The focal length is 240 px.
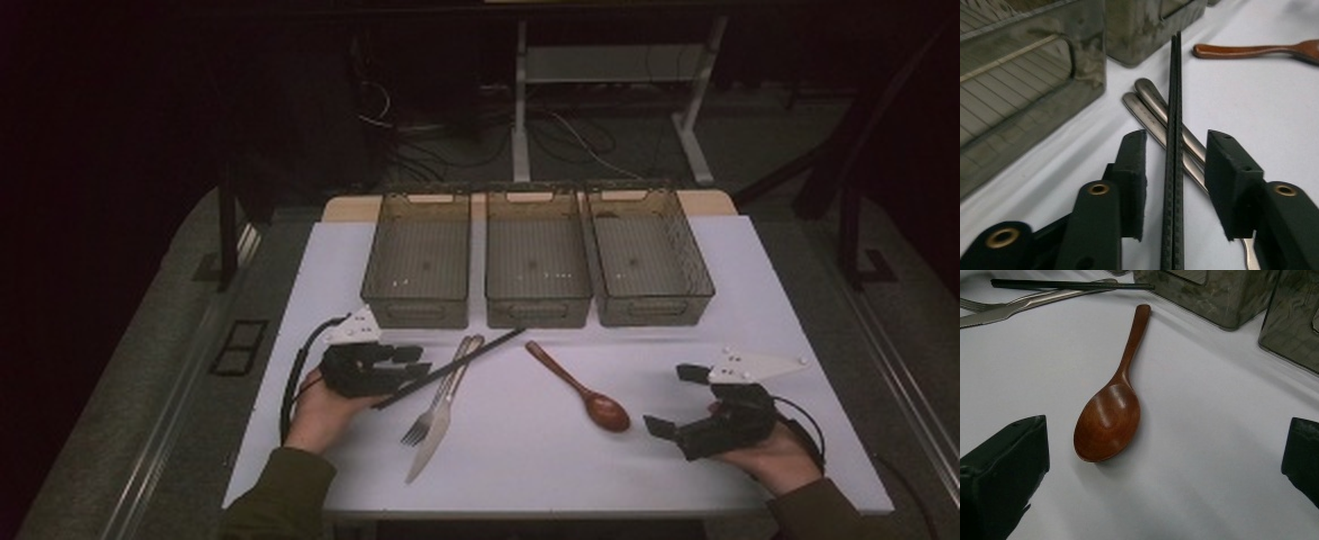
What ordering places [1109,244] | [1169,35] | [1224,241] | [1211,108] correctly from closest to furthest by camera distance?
1. [1109,244]
2. [1224,241]
3. [1211,108]
4. [1169,35]

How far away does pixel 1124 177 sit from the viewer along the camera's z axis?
74 millimetres

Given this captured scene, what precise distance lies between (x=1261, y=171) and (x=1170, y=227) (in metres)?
0.05

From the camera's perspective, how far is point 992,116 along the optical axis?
0.16m

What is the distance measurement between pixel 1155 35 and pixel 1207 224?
162 millimetres

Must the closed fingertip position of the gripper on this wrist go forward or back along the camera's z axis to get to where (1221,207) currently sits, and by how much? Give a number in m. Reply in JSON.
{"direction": "back", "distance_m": 0.029}

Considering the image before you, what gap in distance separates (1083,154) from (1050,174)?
23mm

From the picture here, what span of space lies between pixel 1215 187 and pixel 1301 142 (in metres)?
0.13

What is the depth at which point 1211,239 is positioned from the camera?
0.13 meters

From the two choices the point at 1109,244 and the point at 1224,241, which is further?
the point at 1224,241

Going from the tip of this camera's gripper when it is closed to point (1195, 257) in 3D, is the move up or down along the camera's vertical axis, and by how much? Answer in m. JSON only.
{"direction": "down", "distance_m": 0.056}

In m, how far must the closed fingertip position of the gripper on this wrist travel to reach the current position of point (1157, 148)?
0.05

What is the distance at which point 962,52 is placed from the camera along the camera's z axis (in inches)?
3.74

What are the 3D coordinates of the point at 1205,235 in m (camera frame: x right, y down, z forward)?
(0.036, 0.054, 0.129)

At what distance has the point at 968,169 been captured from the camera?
127mm

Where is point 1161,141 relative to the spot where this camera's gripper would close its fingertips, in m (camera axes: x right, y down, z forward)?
(-0.002, -0.002, 0.053)

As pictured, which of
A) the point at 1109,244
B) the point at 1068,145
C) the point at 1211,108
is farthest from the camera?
the point at 1211,108

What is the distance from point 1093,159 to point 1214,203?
0.09 meters

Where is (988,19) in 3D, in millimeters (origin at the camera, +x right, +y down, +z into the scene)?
(-145, -111, 241)

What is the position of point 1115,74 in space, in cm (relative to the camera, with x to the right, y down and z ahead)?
(-2.0, -5.1, 20.9)

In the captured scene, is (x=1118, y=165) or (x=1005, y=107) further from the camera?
(x=1005, y=107)

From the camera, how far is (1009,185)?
0.466 ft

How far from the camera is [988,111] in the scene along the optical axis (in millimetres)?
166

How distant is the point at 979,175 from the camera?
13.4 cm

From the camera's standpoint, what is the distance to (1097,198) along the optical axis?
0.07 metres

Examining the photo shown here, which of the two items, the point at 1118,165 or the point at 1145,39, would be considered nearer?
the point at 1118,165

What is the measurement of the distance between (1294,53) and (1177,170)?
0.20 meters
